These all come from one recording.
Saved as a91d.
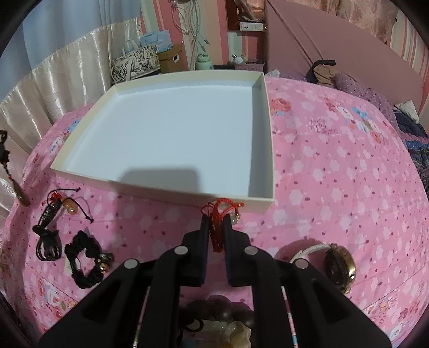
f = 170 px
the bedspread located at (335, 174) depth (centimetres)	16
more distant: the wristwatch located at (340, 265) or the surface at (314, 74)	surface at (314, 74)
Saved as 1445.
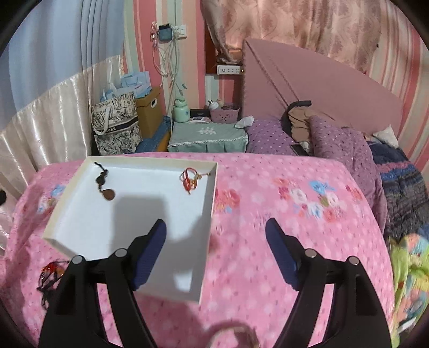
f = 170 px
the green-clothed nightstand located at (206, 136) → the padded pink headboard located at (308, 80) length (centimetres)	78
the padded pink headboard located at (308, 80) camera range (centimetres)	82
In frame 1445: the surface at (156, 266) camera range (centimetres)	21
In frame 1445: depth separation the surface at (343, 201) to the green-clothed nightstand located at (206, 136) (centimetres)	67
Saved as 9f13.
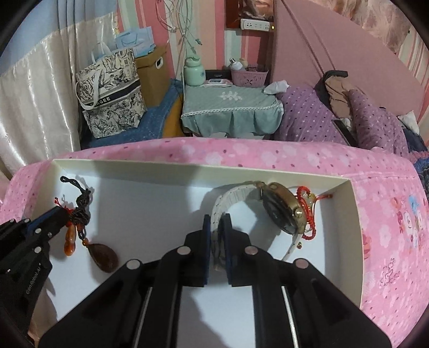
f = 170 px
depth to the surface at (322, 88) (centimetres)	66
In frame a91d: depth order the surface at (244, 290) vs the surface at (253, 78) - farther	surface at (253, 78)
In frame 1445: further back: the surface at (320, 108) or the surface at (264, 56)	surface at (320, 108)
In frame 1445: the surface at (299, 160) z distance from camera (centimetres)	36
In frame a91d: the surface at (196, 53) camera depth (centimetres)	88
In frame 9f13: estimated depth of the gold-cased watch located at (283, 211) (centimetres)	10
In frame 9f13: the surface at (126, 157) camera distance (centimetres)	16
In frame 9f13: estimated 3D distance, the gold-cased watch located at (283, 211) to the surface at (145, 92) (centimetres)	74
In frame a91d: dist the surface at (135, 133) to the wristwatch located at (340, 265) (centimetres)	30
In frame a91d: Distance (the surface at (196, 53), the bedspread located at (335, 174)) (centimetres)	113
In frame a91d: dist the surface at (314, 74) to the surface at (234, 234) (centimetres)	109
